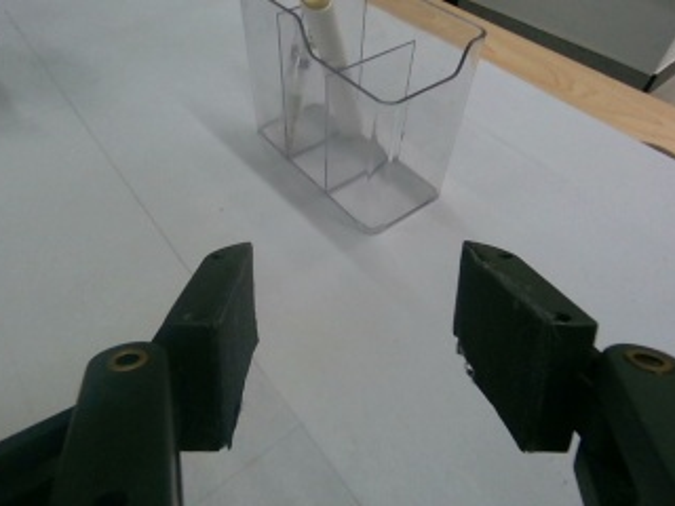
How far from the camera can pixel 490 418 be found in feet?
0.661

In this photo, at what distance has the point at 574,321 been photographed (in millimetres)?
71

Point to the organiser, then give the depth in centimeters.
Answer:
(418,117), 21.2 centimeters

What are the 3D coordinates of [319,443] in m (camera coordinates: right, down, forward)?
(-0.008, 0.080, 0.192)

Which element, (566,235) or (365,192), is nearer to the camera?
(365,192)

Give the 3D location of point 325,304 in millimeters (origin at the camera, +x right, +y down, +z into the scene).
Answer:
(-6, 26, 234)

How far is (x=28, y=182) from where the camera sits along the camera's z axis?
0.284 m

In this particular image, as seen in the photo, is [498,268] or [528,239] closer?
[498,268]

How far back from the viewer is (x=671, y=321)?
0.773 ft

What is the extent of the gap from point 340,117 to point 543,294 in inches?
6.59

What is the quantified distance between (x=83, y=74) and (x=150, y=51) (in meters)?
0.060

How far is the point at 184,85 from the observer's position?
358 mm

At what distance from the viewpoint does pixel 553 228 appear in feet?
0.890

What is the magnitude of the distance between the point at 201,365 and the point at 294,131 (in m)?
0.223

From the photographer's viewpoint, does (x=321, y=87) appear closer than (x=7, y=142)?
Yes

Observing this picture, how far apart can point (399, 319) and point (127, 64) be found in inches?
12.53

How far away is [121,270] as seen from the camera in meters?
0.244

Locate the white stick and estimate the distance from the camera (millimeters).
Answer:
(330, 36), 201 millimeters

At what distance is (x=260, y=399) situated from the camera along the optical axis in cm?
20.3
